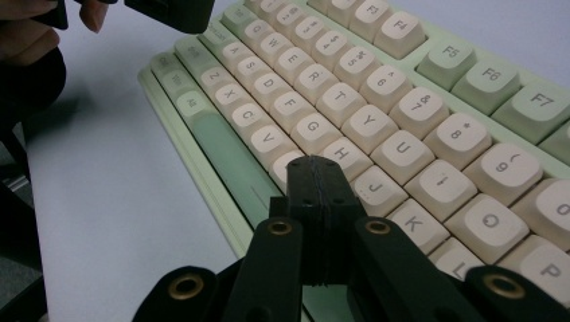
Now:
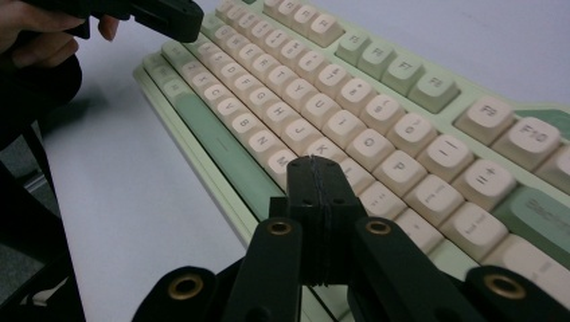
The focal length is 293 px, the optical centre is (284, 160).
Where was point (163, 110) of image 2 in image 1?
[176, 133]
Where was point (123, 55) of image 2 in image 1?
[127, 49]
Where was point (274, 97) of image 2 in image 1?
[333, 129]
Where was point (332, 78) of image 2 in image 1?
[421, 109]
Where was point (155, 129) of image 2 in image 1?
[164, 151]
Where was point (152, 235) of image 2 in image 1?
hidden
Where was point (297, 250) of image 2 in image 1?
on the gripper
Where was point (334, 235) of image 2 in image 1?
on the gripper
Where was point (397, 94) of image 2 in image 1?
[523, 141]
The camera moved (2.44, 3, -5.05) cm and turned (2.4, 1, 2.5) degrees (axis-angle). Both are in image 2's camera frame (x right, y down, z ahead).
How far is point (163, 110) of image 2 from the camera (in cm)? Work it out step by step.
In image 1: (176, 133)
Lens distortion: small
With the camera's turn undone = (176, 133) rotated by (-2.4, -1, -2.5) degrees = (170, 150)
Shift in y = 150 - 110 = 40 px
Pixels from centre = 150 - 160 = -10 px
Depth = (focal length · move down - pixels from centre · move ahead) / shift = (293 · 3 - (-10) · (-5.05)) / 40 = (879 - 50.5) / 40 = 828.5 / 40 = 20.7 cm
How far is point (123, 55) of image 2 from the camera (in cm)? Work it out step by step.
In image 1: (127, 49)
Lens distortion: small
With the camera's turn undone = (127, 49) rotated by (-2.4, -1, -2.5) degrees = (118, 69)
Shift in y = 69 - 55 = 14 px
Pixels from centre = 69 - 160 = -91 px
Depth = (focal length · move down - pixels from centre · move ahead) / shift = (293 · 3 - (-91) · (-5.05)) / 14 = (879 - 459.55) / 14 = 419.45 / 14 = 30.0 cm
